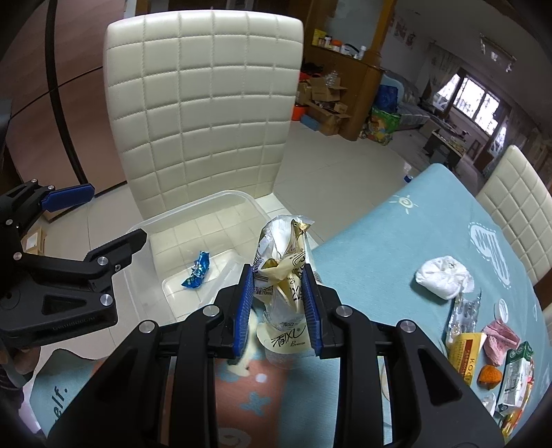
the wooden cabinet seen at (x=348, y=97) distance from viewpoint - 1.76 meters
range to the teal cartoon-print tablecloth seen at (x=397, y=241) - 0.20 meters
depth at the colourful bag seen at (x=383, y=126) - 2.01 meters
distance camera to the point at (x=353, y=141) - 2.03 meters
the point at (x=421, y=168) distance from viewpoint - 2.08 meters
